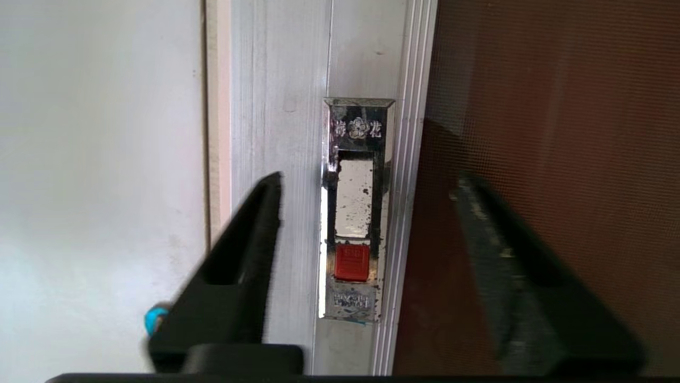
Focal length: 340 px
Of the point at (x=44, y=232) and the point at (x=202, y=97), the camera is closer to the point at (x=202, y=97).
Of the point at (x=167, y=185) and the point at (x=123, y=360), the camera is closer to the point at (x=167, y=185).
The estimated depth of the point at (x=90, y=205) from the camera is 38.6cm.
From the point at (x=123, y=360) to the point at (x=44, y=232) it is 18.4cm.
Seen from the camera, the point at (x=38, y=69) lies at a depth of 35.3cm.
The z-distance from the camera to the point at (x=178, y=191) is 36.7cm.
